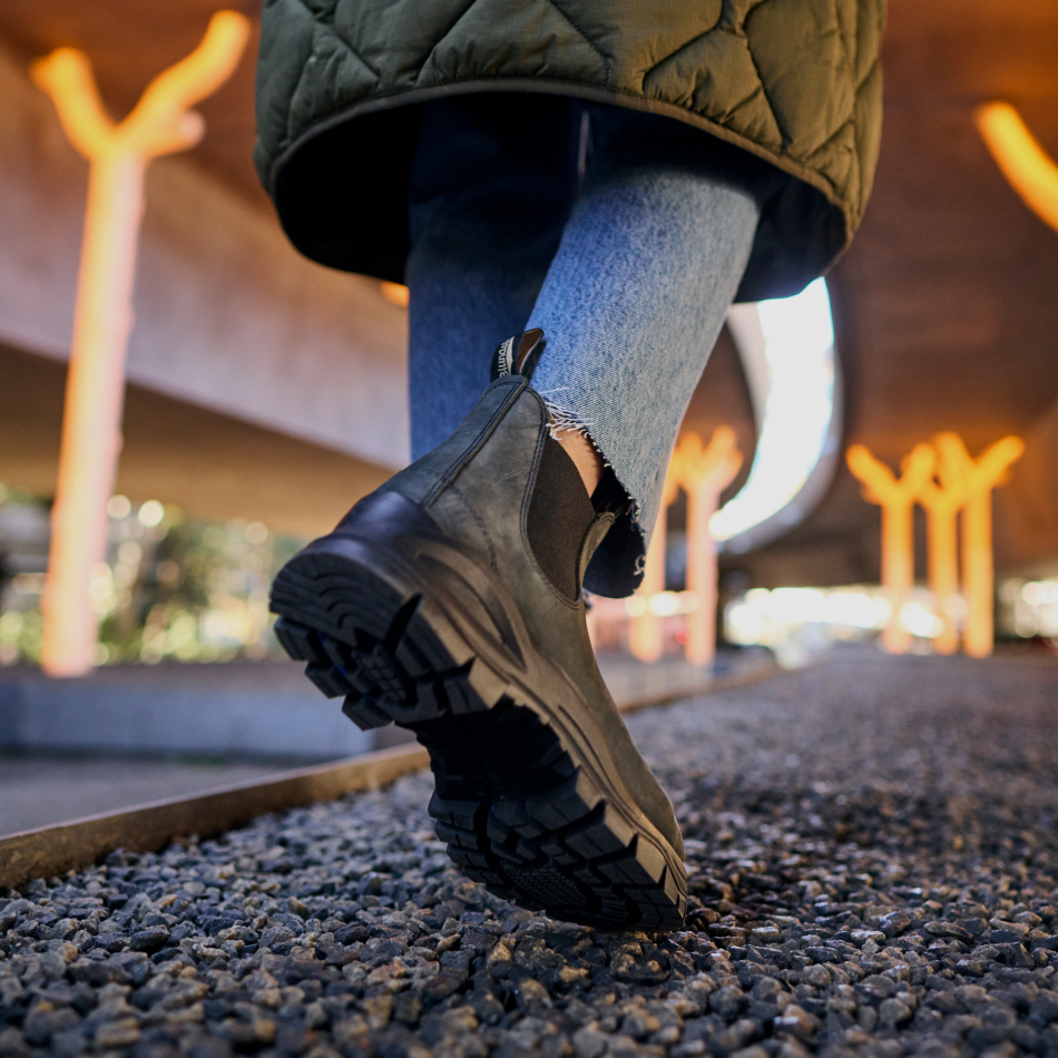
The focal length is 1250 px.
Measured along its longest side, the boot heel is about eleven centimetres.
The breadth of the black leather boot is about twelve centimetres.
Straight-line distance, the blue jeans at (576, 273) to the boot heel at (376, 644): twenty-four centimetres.
